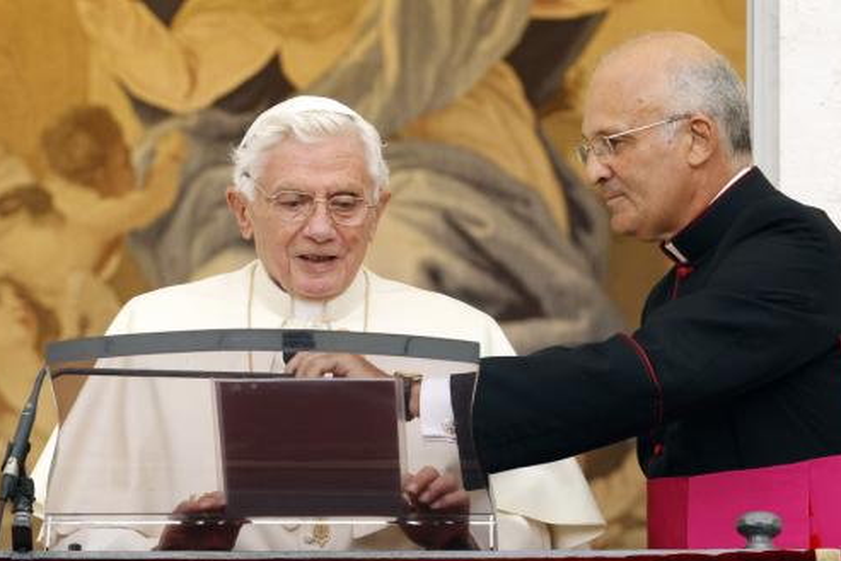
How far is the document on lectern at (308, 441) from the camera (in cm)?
660.9
